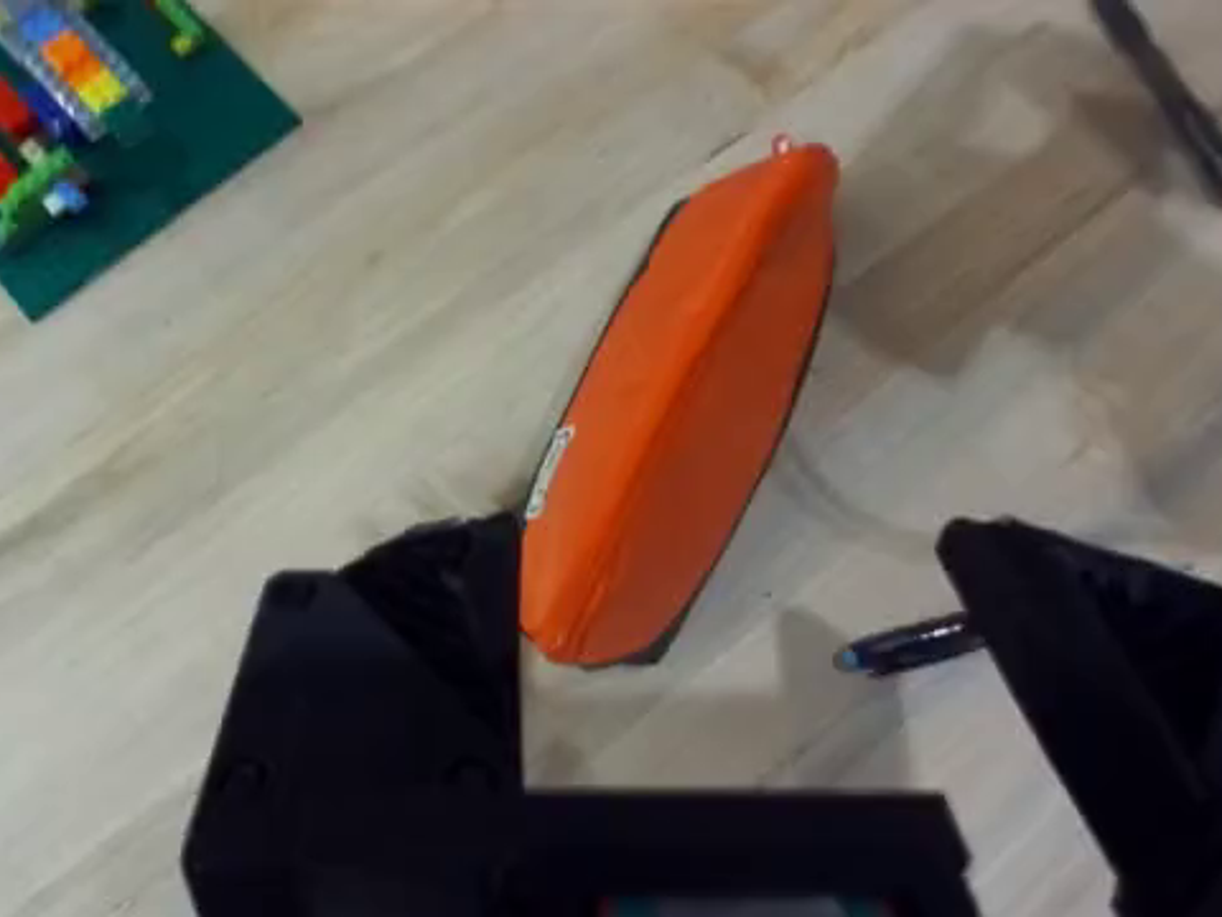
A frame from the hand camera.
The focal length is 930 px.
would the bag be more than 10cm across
no
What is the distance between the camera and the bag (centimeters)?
~31cm
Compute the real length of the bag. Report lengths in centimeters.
~21cm
